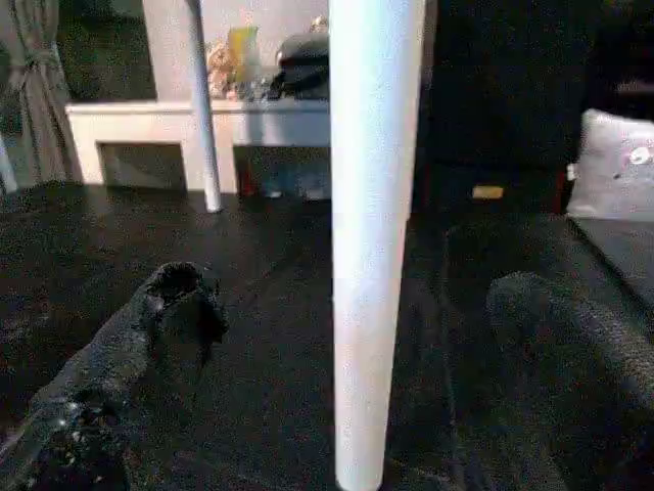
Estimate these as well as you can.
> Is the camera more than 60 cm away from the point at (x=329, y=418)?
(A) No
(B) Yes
(A) No
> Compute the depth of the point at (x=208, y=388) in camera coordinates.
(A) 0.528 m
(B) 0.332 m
(B) 0.332 m
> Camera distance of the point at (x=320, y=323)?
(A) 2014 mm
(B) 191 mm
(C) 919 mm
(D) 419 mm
(D) 419 mm
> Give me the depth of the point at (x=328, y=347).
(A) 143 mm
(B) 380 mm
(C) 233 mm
(B) 380 mm
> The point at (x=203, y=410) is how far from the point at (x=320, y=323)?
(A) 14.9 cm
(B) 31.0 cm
(A) 14.9 cm
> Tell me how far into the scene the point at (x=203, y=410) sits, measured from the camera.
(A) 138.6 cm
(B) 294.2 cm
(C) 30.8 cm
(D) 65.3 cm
(C) 30.8 cm
